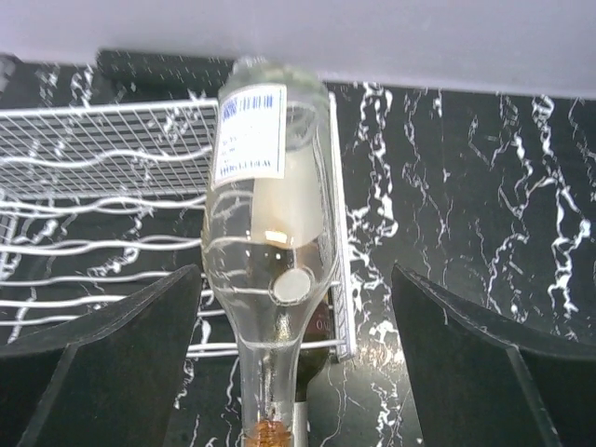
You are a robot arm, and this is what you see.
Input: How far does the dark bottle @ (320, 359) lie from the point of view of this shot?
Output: 31.2 cm
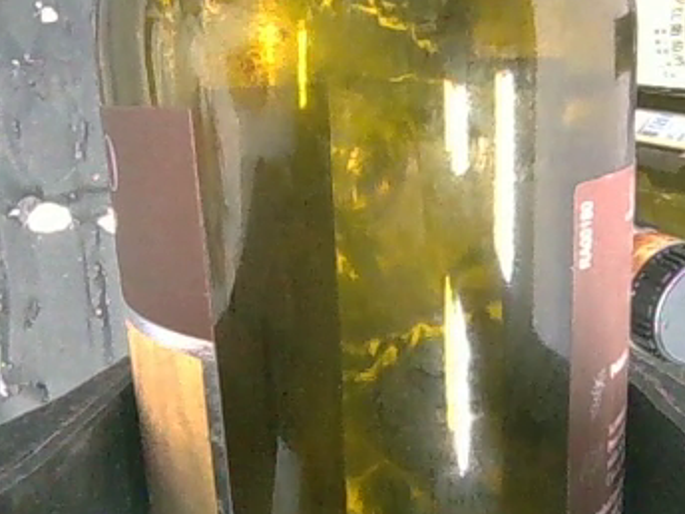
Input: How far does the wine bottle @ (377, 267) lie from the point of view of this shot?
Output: 8.6 cm
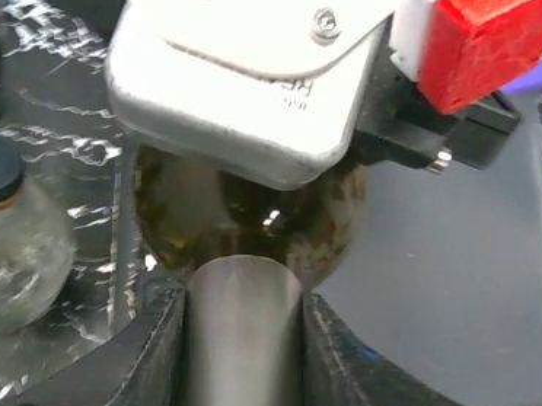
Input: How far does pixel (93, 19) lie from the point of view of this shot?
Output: 14.2 cm
